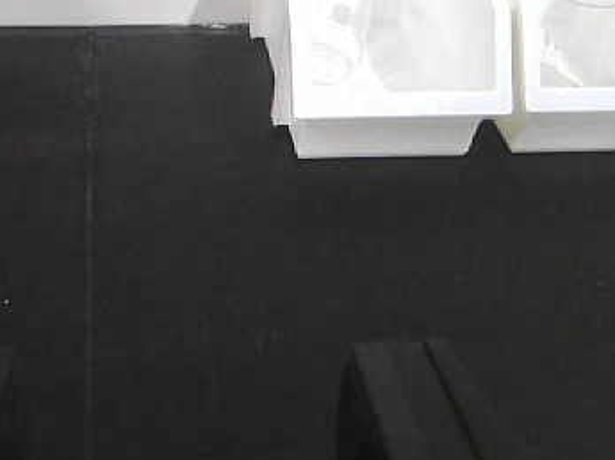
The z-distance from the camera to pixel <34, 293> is 51.0 centimetres.
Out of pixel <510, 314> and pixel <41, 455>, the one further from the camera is pixel <510, 314>.
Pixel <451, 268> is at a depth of 57.1 centimetres.
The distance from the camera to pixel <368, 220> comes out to 59.5 centimetres.
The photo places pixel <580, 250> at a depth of 60.0 centimetres.
